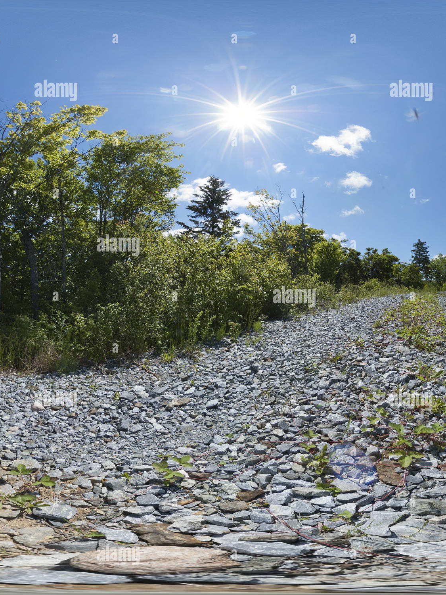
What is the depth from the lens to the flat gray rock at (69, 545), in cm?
291.0
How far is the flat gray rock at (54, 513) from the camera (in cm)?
355.9
